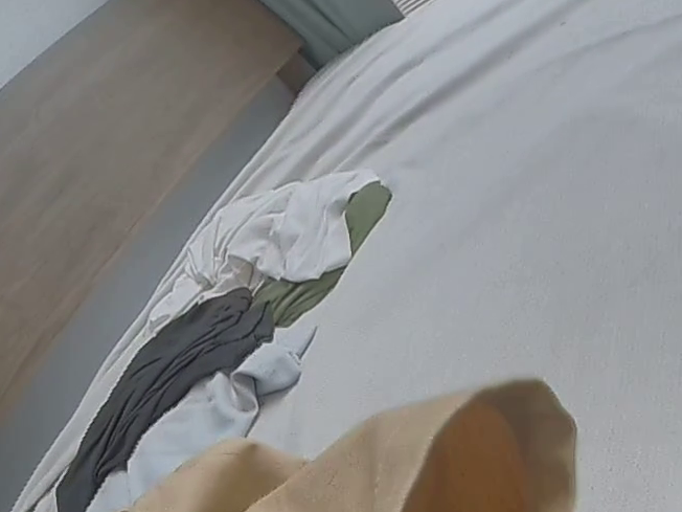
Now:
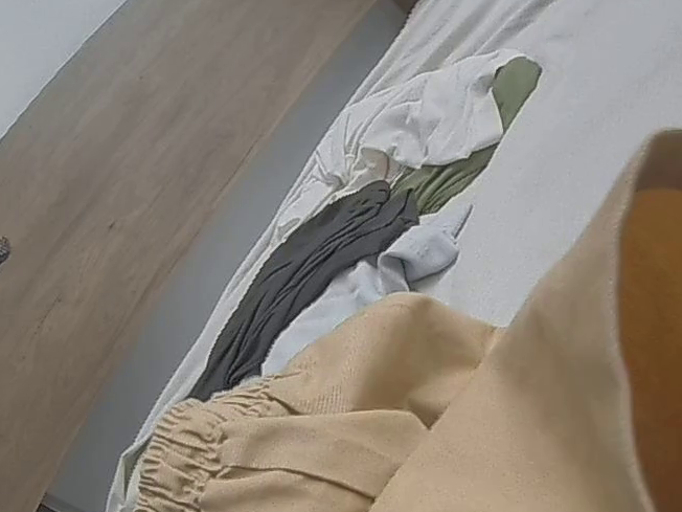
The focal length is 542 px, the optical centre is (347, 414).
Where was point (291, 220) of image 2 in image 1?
[162, 315]
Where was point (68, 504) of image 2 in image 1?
out of view
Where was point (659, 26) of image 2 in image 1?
[491, 172]
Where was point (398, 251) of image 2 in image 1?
[249, 369]
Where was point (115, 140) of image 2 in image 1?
[1, 211]
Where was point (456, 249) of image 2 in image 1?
[299, 370]
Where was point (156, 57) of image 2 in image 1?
[47, 129]
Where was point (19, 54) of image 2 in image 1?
out of view
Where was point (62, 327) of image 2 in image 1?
out of view
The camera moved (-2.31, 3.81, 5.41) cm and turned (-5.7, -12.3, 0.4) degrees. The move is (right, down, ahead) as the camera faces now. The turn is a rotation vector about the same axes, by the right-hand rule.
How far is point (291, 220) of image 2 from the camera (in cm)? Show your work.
Same point in image 1: (162, 315)
Lens distortion: too large to triangulate
Depth by eye ~ 59.5 cm
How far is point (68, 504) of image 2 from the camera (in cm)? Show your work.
Same point in image 1: out of view, so can't triangulate
Depth by eye ~ 89.1 cm
